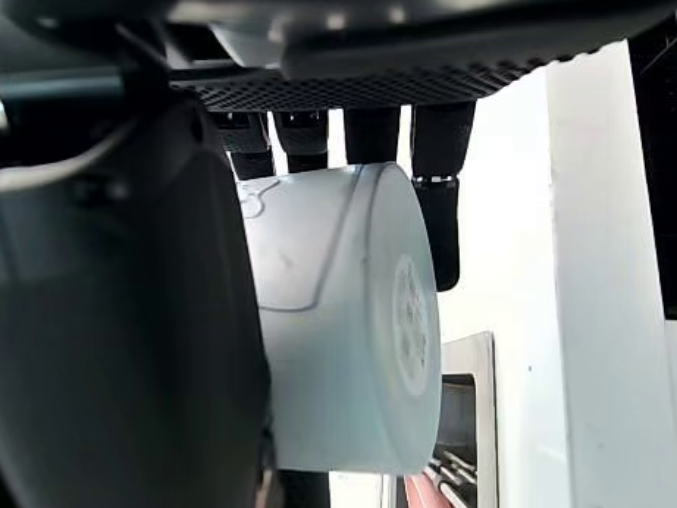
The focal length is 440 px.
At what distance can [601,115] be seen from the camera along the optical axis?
182 mm

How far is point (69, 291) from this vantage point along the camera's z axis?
0.151 feet

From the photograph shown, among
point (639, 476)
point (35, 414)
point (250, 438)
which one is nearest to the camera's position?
point (35, 414)

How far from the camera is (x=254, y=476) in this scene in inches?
2.81

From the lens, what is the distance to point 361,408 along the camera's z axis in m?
0.089

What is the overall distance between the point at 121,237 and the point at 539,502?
0.180m

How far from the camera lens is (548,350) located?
16.8cm

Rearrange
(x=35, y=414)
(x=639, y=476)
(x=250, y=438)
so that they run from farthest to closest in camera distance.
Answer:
(x=639, y=476) → (x=250, y=438) → (x=35, y=414)

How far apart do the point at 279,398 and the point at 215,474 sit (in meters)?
0.027

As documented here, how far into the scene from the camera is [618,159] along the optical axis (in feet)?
0.578

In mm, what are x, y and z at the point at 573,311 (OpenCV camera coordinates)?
(85, 21, 163)

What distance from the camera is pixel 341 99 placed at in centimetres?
8.7

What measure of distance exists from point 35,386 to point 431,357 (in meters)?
0.090

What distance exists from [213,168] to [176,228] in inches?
0.46

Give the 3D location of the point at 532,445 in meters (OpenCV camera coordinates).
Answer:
(0.075, 0.074, 0.176)

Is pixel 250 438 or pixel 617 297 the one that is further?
pixel 617 297

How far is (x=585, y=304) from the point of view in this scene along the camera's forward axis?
164 millimetres

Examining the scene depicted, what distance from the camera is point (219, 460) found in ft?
0.203

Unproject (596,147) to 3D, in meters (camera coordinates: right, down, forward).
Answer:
(0.104, -0.043, 0.178)

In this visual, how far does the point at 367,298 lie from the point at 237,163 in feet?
0.208

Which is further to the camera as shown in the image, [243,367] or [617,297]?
[617,297]

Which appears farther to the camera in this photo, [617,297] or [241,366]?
[617,297]

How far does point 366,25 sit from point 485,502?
22.9 cm
